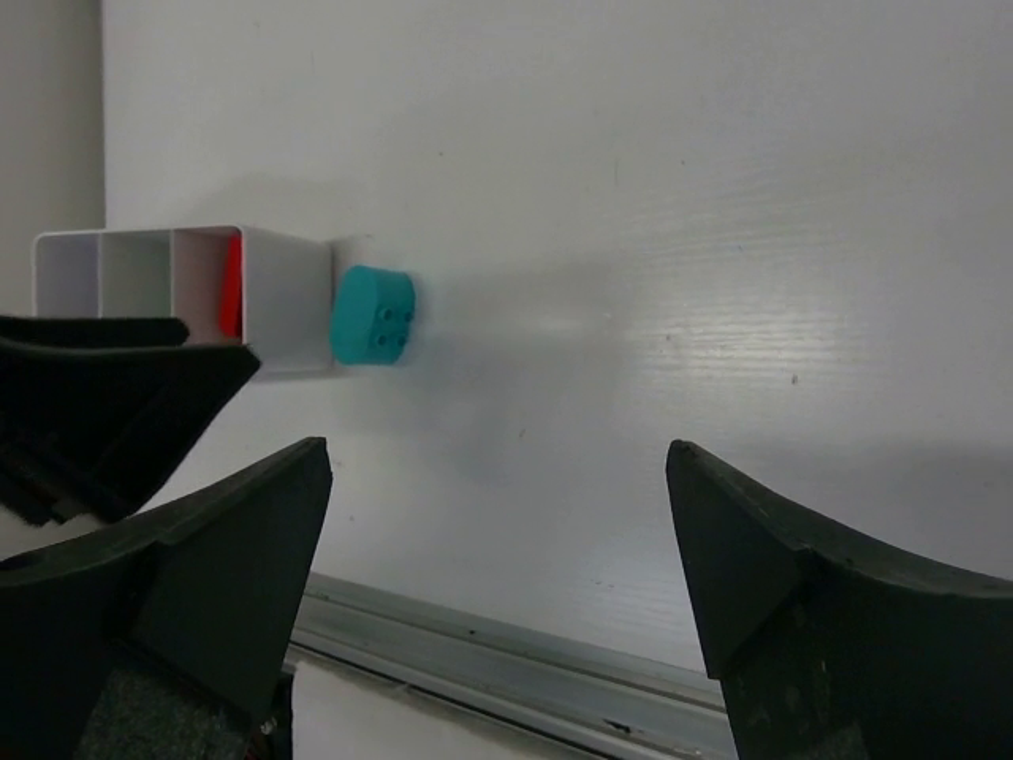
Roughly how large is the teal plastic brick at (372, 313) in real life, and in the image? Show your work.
Physical size ≈ 5.8 cm
Opposite edges: (365, 363), (380, 269)
Size in the image = sqrt((380 - 365)^2 + (363 - 269)^2) = 95 px
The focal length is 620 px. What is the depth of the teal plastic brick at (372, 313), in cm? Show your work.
Distance from the camera = focal length * physical size / size in the image = 620 * 5.8 / 95 = 37.9 cm
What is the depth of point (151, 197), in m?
0.609
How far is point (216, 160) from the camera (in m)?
0.538
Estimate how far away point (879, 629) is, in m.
0.060
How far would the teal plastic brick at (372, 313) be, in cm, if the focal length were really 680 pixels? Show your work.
Distance from the camera = focal length * physical size / size in the image = 680 * 5.8 / 95 = 41.5 cm
